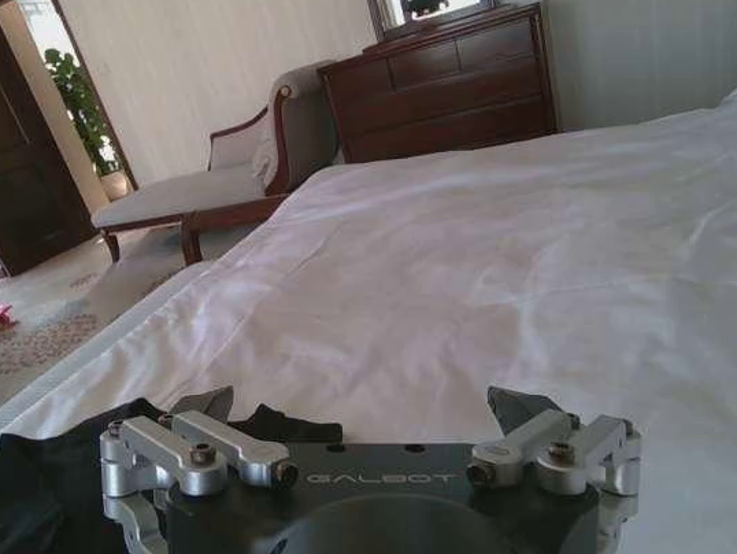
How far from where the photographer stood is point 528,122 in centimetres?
268.7

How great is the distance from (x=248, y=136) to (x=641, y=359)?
349.4 cm

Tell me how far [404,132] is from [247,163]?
123.3 cm

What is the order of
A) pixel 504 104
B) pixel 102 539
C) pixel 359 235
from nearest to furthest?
pixel 102 539
pixel 359 235
pixel 504 104

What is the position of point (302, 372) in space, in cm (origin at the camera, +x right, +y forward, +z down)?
(-7.7, 61.5, 10.9)

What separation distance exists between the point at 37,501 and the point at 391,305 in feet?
1.462

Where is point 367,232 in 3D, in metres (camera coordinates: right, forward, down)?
(-0.002, 0.964, -0.080)

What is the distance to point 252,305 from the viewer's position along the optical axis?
803 millimetres

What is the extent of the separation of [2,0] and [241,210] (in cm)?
395.1

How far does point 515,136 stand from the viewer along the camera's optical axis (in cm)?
272.2

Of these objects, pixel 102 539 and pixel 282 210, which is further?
pixel 282 210

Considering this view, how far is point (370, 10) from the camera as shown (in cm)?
307.8

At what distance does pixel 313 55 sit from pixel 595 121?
1738mm

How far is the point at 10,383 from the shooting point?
2354mm

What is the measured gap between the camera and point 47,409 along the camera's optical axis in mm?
702

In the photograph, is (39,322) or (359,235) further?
(39,322)

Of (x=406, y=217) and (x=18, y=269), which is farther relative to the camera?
(x=18, y=269)

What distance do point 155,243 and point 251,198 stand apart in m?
1.283

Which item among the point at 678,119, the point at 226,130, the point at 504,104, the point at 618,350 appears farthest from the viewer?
the point at 226,130

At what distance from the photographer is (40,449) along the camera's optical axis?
1.906 feet

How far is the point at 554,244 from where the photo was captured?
0.724 m

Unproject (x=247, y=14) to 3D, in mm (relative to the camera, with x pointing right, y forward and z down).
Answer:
(-785, 3407, -1702)

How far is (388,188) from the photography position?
3.817 ft
